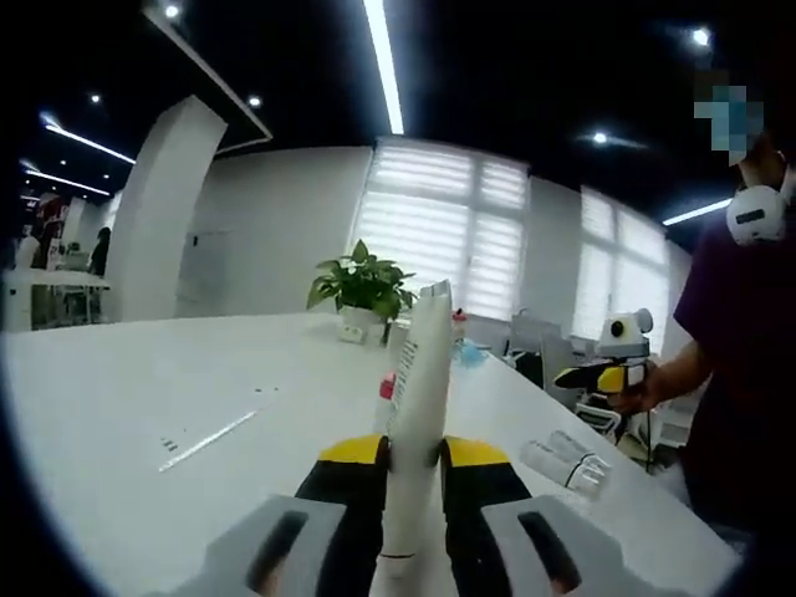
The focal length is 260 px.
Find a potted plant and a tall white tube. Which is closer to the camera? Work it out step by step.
Potted plant: at (363, 282), depth: about 94.5 cm
Tall white tube: at (416, 428), depth: about 9.9 cm
Depths: 9.9 < 94.5
Closer to the camera: tall white tube
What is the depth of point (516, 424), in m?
0.402
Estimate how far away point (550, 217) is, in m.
2.367
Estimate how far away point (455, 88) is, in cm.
167.3
